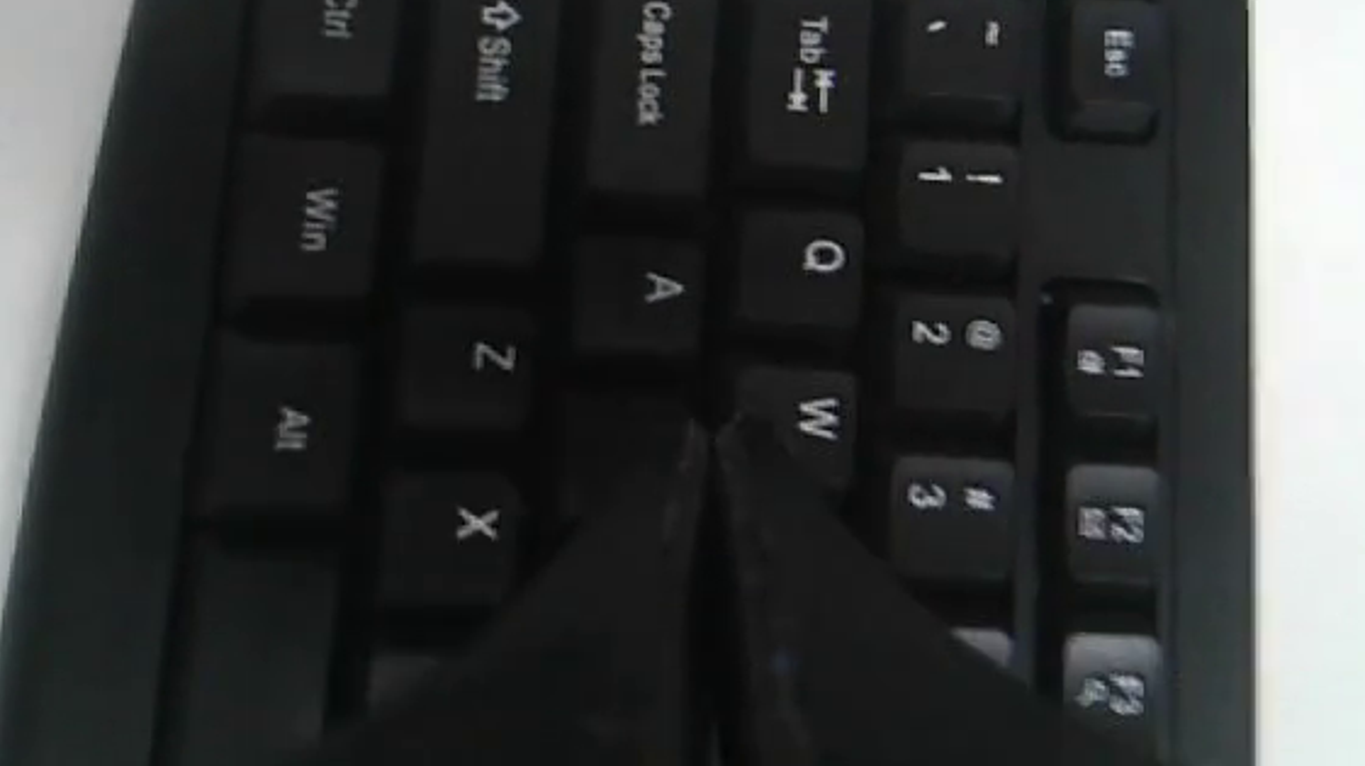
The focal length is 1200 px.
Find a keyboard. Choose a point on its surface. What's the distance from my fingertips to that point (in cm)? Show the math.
Where the fingertips would meet: pixel (709, 570), depth ≈ 12.0 cm
Keyboard: pixel (470, 203), depth ≈ 14.1 cm
Forward = object depth - fingertip depth = 14.1 - 12.0 = 2.1 cm
Right of the fingertips ≈ -2.8 cm
Down from the fingertips ≈ -3.7 cm
Straight-line distance = √(forward² + right² + down²) = √(2.1² + (-2.8)² + (-3.7)²) = 5.1 cm
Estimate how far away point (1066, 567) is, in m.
0.140
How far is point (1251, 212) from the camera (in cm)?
15.3
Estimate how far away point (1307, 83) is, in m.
0.173
